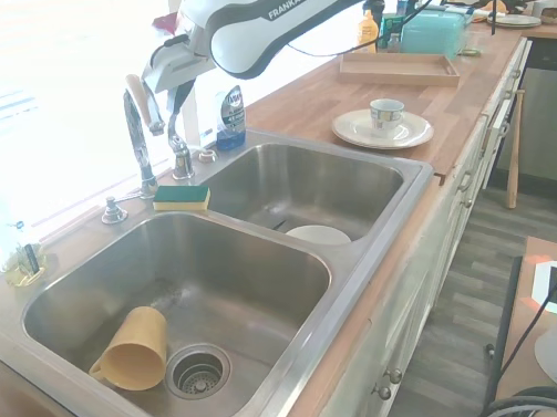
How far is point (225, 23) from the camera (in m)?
0.567
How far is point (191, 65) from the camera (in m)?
0.743
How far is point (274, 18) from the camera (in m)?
0.545
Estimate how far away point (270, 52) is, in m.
0.575
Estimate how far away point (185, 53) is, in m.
0.702
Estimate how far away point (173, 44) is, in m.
0.677
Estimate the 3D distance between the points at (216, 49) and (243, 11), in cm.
6.1
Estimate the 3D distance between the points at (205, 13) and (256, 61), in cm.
14.4
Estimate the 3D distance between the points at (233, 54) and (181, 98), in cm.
27.1
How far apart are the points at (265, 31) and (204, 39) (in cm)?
16.5
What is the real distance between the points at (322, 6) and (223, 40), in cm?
13.6
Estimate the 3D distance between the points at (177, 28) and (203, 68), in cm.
9.5
